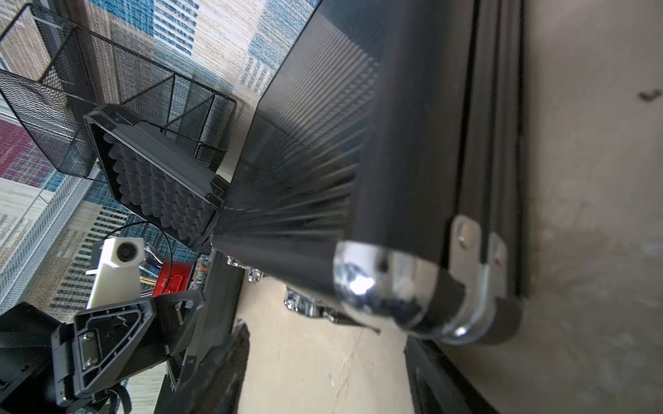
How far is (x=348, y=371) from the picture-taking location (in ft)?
0.450

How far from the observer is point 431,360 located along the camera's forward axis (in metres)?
0.074

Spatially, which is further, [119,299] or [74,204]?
[74,204]

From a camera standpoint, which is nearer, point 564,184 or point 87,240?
point 564,184

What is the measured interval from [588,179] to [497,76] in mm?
45

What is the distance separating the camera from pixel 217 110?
19.56 inches

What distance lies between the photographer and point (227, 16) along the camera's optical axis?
370mm

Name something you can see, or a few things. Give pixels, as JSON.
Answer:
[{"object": "chrome cap", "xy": [376, 286]}]

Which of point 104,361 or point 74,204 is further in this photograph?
point 74,204

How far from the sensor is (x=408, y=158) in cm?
6.4

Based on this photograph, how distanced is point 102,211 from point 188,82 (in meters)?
0.469

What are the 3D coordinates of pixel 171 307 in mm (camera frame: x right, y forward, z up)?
(-179, 266, -108)

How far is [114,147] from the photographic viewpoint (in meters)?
0.390

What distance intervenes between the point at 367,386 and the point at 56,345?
28.5cm

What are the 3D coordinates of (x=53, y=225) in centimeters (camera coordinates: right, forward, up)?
(-68.0, 57.5, -4.5)

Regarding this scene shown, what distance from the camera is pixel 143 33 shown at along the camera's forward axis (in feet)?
1.353

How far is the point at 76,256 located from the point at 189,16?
62.7cm

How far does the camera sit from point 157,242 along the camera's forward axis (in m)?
0.698
